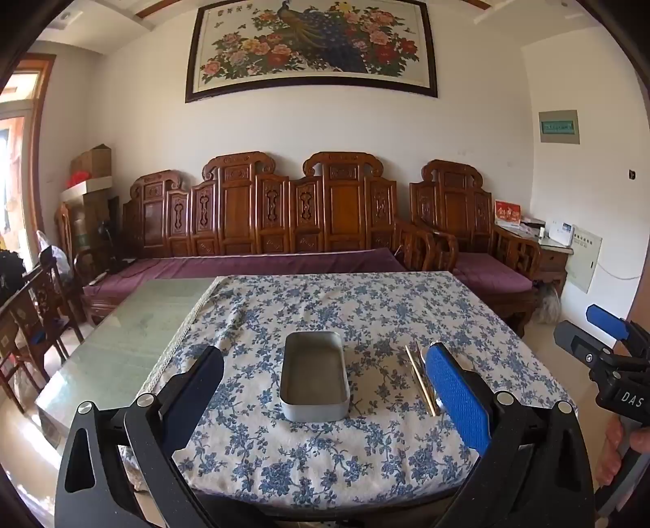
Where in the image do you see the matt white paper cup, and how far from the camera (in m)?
The camera can't see the matt white paper cup from here.
Between point 237,87 and point 282,203, what's the distance? Answer in a sentence.
The Euclidean distance from point 237,87 to point 282,203 measures 0.93 m.
As seen in the photo, which lies farther from the camera: the metal tin or point 356,121? Answer in a sentence.
Between the metal tin and point 356,121, the object deeper in the scene is point 356,121.
